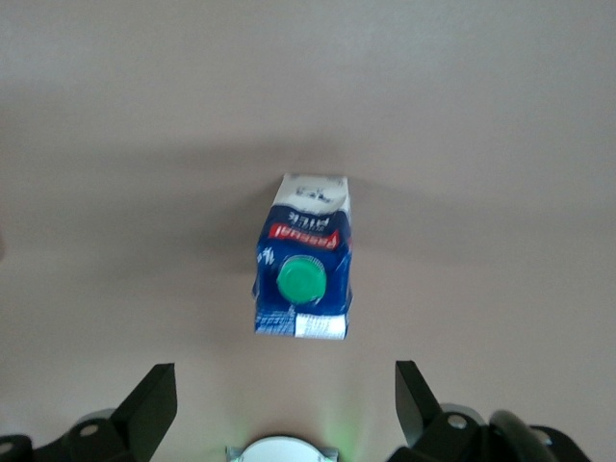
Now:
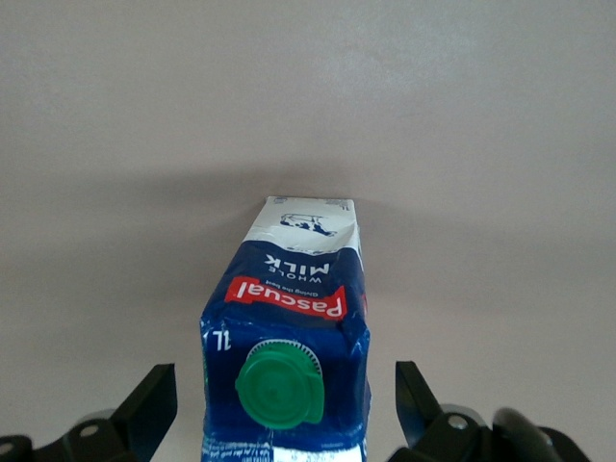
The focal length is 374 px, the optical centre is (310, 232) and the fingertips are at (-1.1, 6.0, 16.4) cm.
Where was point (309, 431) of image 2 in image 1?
[316, 305]
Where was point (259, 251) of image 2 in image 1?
[284, 211]
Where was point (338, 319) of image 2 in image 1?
[333, 248]
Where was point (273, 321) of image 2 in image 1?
[296, 248]
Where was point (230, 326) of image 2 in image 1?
[273, 249]
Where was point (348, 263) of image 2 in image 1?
[340, 218]
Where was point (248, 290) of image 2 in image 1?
[281, 232]
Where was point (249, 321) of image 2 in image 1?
[283, 248]
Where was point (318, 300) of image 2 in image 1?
[322, 238]
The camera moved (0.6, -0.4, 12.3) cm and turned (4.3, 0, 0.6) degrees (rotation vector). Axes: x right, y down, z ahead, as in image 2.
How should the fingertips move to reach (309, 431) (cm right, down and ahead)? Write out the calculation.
In image 1: (316, 305)
Lens distortion: small
Corrected for the turn = (316, 305) rotated by (-4.3, 0, -0.6) degrees = (317, 335)
Shift in y = 335 - 431 = -96 px
Pixels from centre = 335 - 232 = 103 px
Depth = (focal length · move down - pixels from centre · move ahead) / shift = (374 · (-0.4) - 103 · 12.3) / (-96) = (-149.6 - 1266.9) / (-96) = -1416.5 / (-96) = 14.8 cm
Right of the camera = (x - centre x) · depth / focal length = (309 - 310) · 14.8 / 374 = 0.0 cm
Down from the camera = (y - centre y) · depth / focal length = (431 - 232) · 14.8 / 374 = 7.9 cm
Offset = (right, down, depth) - fingertips = (0.0, 7.9, 14.8) - (-1.1, 6.0, 16.4) = (1.1, 1.9, -1.6) cm
Between the fingers? no
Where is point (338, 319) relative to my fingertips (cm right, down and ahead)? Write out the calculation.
In image 1: (333, 248)
Lens distortion: small
Corrected for the turn = (333, 248) rotated by (-4.3, 0, -0.6) degrees = (333, 276)
Shift in y = 276 - 319 = -43 px
Pixels from centre = 276 - 232 = 44 px
Depth = (focal length · move down - pixels from centre · move ahead) / shift = (374 · (-0.4) - 44 · 12.3) / (-43) = (-149.6 - 541.2) / (-43) = -690.8 / (-43) = 16.1 cm
Right of the camera = (x - centre x) · depth / focal length = (338 - 310) · 16.1 / 374 = 1.2 cm
Down from the camera = (y - centre y) · depth / focal length = (319 - 232) · 16.1 / 374 = 3.7 cm
Offset = (right, down, depth) - fingertips = (1.2, 3.7, 16.1) - (-1.1, 6.0, 16.4) = (2.3, -2.3, -0.3) cm
Between the fingers? no
